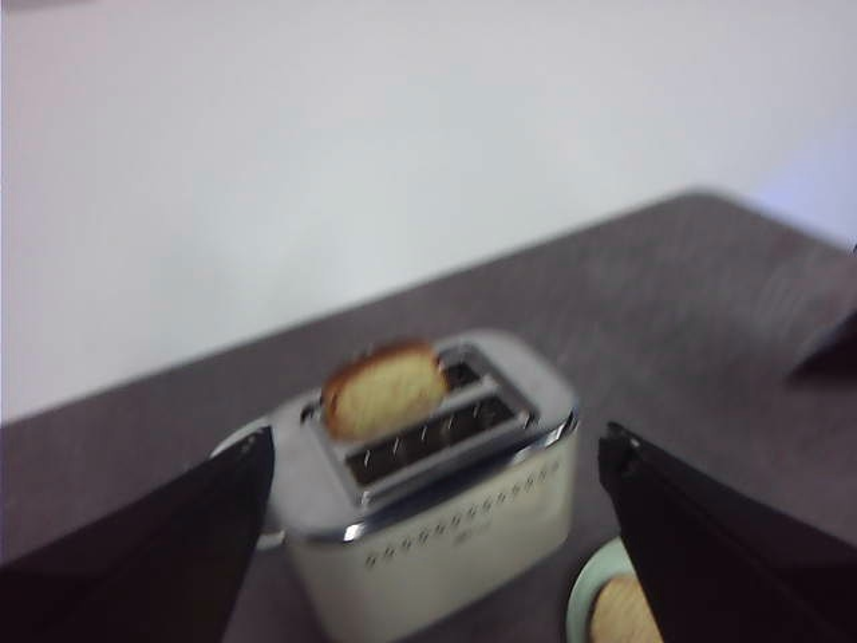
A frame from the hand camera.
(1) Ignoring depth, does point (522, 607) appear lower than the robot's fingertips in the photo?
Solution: Yes.
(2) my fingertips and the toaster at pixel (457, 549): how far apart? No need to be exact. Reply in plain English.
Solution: Straight-line range from the fingertips to the toaster at pixel (457, 549): 0.38 m.
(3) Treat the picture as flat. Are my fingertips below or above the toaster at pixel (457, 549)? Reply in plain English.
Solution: In the picture, the fingertips are above the toaster at pixel (457, 549).
